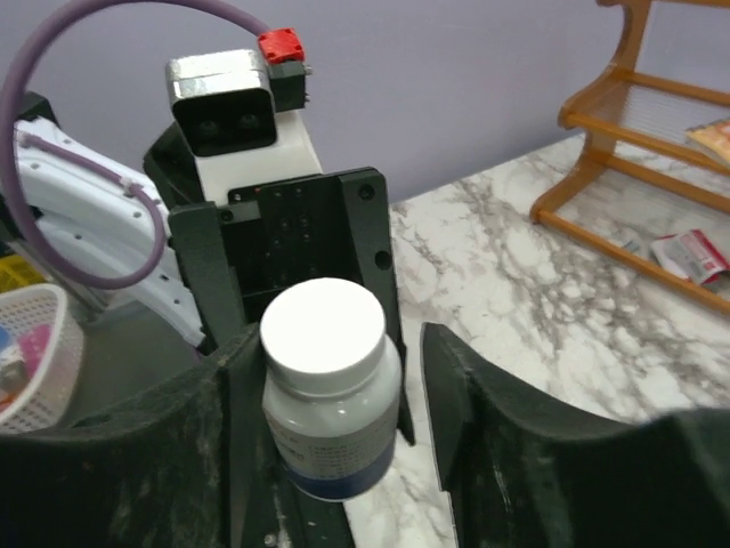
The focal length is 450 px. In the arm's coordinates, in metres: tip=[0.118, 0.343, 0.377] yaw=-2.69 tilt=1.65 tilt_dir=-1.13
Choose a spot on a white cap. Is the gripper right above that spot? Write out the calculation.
White cap: pixel (323, 328)
Going straight down, the gripper lands at: (346, 331)
Offset right in the image ≈ -0.004 m
Offset up in the image ≈ -0.006 m
Image right, in the arm's axes = (cos(yaw), sin(yaw)) = (cos(-2.69), sin(-2.69)) = (-0.900, -0.436)
Image up, in the arm's axes = (-sin(yaw), cos(yaw)) = (0.436, -0.900)
Move = offset right × image right + offset up × image up = -0.004 × (-0.900, -0.436) + (-0.006) × (0.436, -0.900) = (0.001, 0.007) m
Target = tip + move = (0.118, 0.343) + (0.001, 0.007) = (0.119, 0.350) m
Length of the move = √(0.001² + 0.007²) = 0.007 m
Lined up (within 0.02 m)? 0.007 < 0.02, so yes
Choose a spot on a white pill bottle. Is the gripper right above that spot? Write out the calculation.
White pill bottle: pixel (333, 376)
Going straight down, the gripper lands at: (346, 331)
Offset right in the image ≈ -0.002 m
Offset up in the image ≈ -0.021 m
Image right, in the arm's axes = (cos(yaw), sin(yaw)) = (cos(-2.69), sin(-2.69)) = (-0.900, -0.436)
Image up, in the arm's axes = (-sin(yaw), cos(yaw)) = (0.436, -0.900)
Move = offset right × image right + offset up × image up = -0.002 × (-0.900, -0.436) + (-0.021) × (0.436, -0.900) = (-0.007, 0.020) m
Target = tip + move = (0.118, 0.343) + (-0.007, 0.020) = (0.111, 0.363) m
Length of the move = √((-0.007)² + 0.020²) = 0.021 m
Lined up (within 0.02 m)? 0.021 ≥ 0.02, so no
